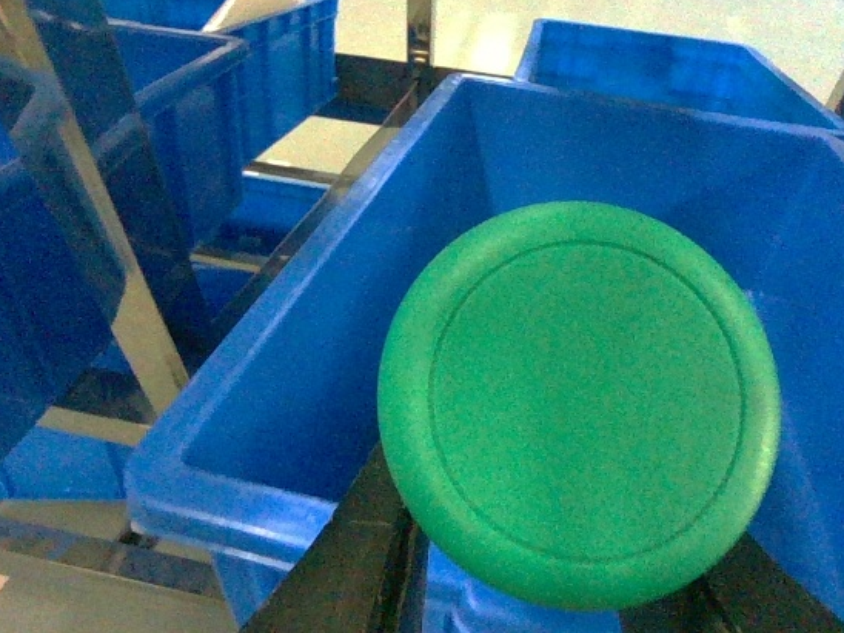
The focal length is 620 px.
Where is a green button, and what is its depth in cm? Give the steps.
Pixel: (578, 404)
Opposite edges: (378, 406), (780, 406)
Apparent size = 780 - 378 = 402 px
Physical size ~ 4.2 cm
Distance = focal length * physical size / apparent size = 620 * 4.2 / 402 = 6.5 cm
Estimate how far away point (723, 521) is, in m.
0.060
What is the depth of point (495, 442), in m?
0.064
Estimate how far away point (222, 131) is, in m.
0.596
